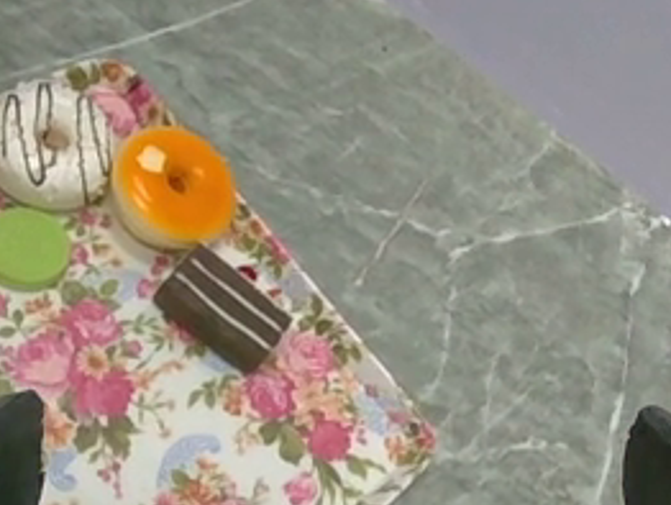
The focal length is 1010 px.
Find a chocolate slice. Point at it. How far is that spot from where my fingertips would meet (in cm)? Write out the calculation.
Where the fingertips would meet: at (330, 426), depth ≈ 14.9 cm
Chocolate slice: at (206, 298), depth ≈ 51.5 cm
Forward = object depth - fingertip depth = 51.5 - 14.9 = 36.6 cm
Right of the fingertips ≈ -7.8 cm
Down from the fingertips ≈ -2.2 cm
Distance = sqrt(forward^2 + right^2 + down^2) = sqrt(36.6^2 + (-7.8)^2 + (-2.2)^2) = 37.5 cm
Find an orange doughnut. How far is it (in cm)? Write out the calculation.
Location: (172, 178)
Edge pixels: (113, 187), (234, 187)
Apparent span = 234 - 113 = 121 px
Real span ≈ 6.5 cm
Distance from the camera = focal length * real span / apparent span = 1010 * 6.5 / 121 = 54.3 cm
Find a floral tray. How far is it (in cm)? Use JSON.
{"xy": [206, 490], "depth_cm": 49.6}
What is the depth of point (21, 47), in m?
0.568
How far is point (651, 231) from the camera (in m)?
0.734
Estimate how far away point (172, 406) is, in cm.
50.8
